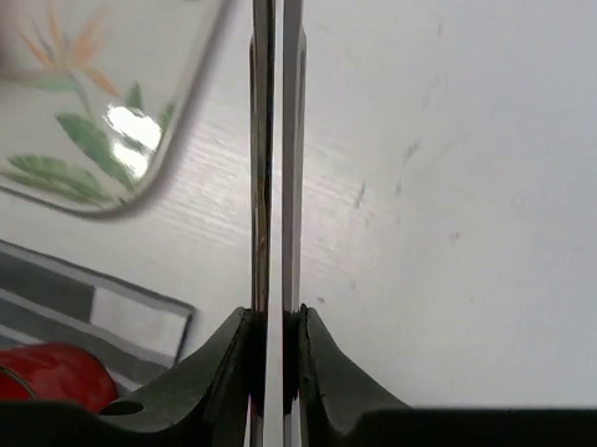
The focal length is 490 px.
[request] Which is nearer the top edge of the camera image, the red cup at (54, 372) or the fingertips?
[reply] the fingertips
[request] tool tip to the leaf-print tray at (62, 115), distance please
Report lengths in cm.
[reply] 23.4
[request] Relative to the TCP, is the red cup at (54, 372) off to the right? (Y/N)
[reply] N
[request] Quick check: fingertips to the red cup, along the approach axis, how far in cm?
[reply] 2.8
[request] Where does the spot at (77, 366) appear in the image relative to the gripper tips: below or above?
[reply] below
